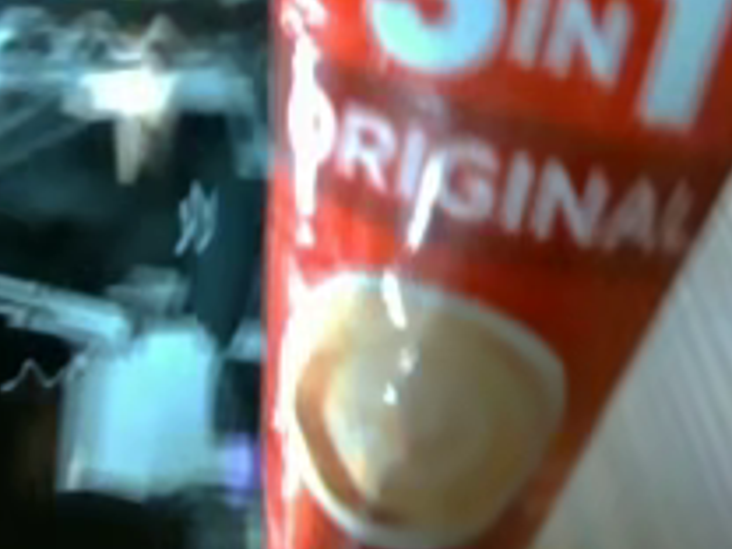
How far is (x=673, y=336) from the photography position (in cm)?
29.2

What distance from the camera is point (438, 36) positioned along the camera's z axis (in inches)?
2.08

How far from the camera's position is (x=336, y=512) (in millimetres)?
62

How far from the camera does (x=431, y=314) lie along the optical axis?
0.057 meters

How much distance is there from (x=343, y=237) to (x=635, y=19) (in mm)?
17

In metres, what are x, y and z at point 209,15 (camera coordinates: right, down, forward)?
(-0.048, -0.080, 0.351)

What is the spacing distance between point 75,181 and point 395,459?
8.74 inches

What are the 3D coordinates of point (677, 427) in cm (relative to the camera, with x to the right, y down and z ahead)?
(7.9, 3.9, 28.9)

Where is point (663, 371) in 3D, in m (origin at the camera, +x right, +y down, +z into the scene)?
(0.077, 0.025, 0.295)

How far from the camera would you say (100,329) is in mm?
288

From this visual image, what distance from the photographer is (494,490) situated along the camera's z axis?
6.1 cm

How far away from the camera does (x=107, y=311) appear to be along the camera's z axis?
0.939ft

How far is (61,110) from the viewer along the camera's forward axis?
0.879ft

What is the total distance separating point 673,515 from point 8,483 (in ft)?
0.538

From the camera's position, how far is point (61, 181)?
267 millimetres
